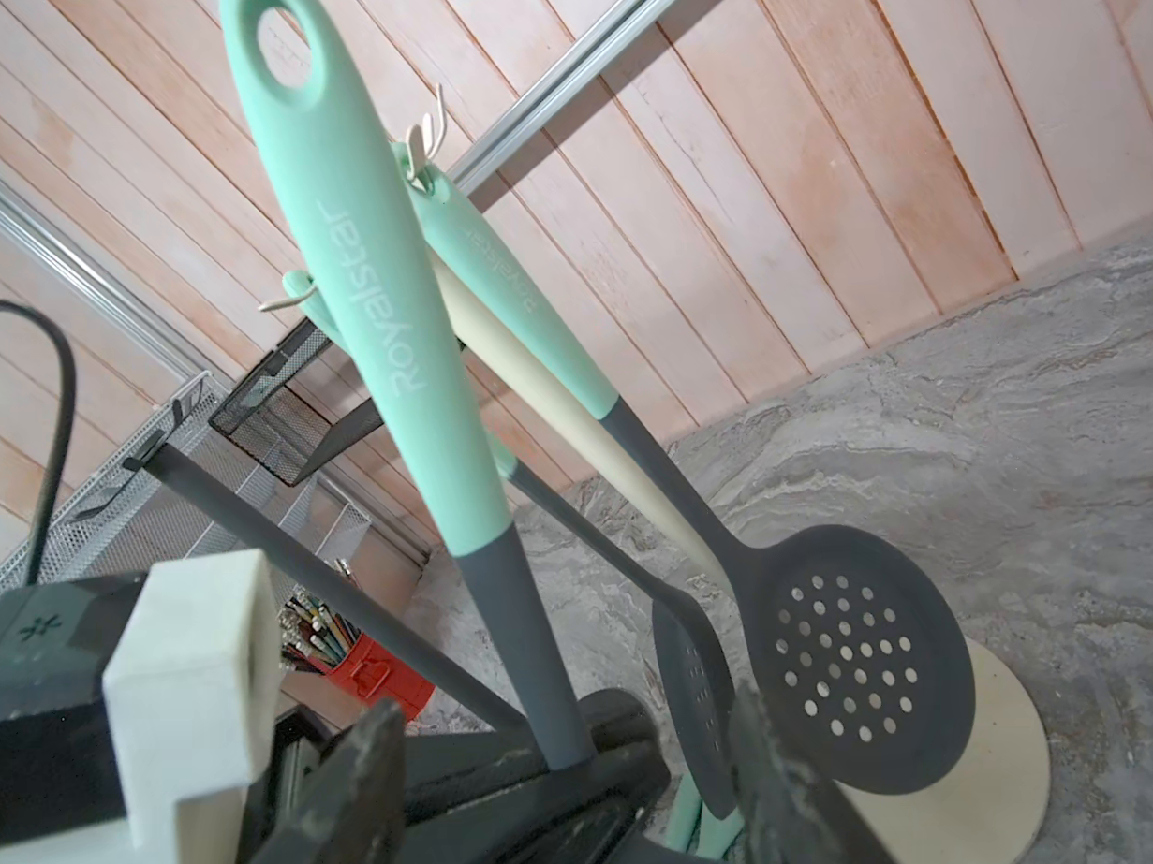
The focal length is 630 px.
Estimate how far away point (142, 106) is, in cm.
70.6
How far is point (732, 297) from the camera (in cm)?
66.7
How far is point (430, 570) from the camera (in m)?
1.020
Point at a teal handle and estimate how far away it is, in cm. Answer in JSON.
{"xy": [434, 407], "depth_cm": 12.2}
